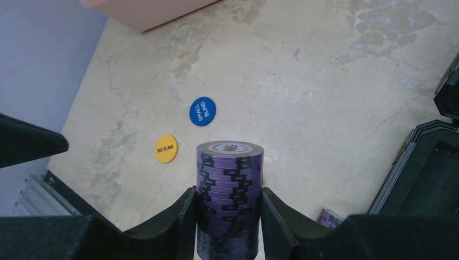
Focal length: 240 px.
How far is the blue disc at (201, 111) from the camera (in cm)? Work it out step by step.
Physical size ≈ 4.8 cm
Endpoints: (195, 125), (209, 98)
Size in pixels = √((209 − 195)² + (125 − 98)²) = 30 px
Distance = focal length × physical size / size in pixels = 240 × 4.8 / 30 = 38.4 cm
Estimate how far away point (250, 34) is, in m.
0.375
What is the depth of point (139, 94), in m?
0.458
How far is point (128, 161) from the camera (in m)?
0.437
